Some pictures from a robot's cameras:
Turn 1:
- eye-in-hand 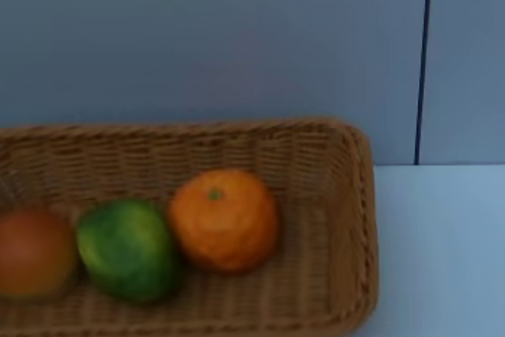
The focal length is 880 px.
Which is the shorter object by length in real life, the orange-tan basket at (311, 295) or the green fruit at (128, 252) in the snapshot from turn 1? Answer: The green fruit
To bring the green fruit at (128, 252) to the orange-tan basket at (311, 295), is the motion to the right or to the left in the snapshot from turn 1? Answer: Right
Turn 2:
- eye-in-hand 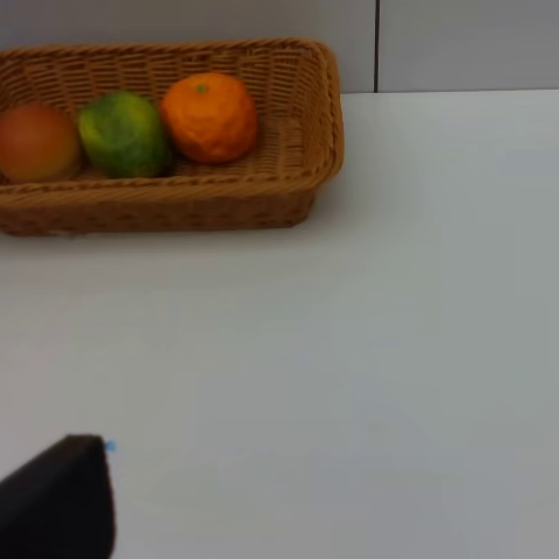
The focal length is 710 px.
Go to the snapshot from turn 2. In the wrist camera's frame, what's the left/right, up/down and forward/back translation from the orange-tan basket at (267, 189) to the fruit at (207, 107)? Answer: 5.3 centimetres left; 6.9 centimetres up; 6.2 centimetres forward
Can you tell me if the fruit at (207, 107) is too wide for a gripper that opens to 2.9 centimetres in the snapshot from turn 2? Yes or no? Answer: Yes
